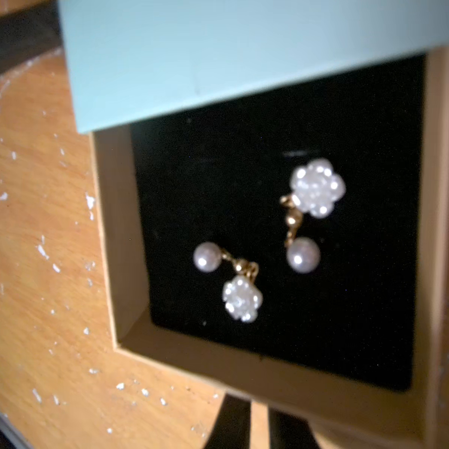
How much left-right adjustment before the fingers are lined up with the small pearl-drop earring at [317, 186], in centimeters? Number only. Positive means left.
-1.5
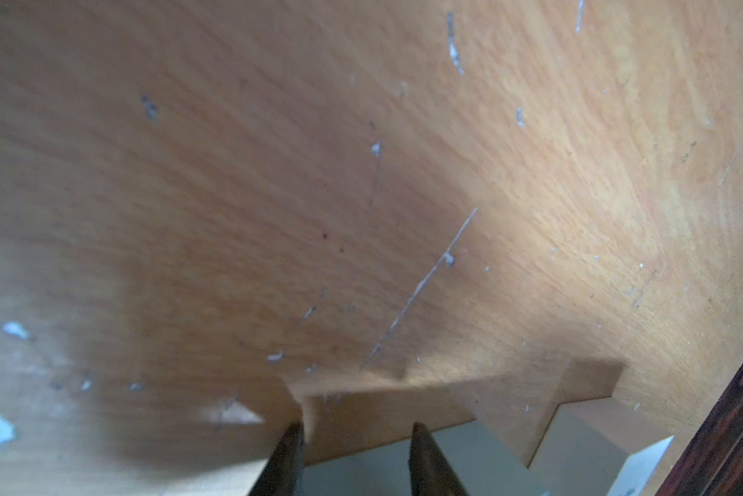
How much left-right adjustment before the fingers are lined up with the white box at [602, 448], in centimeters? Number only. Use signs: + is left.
-14.1
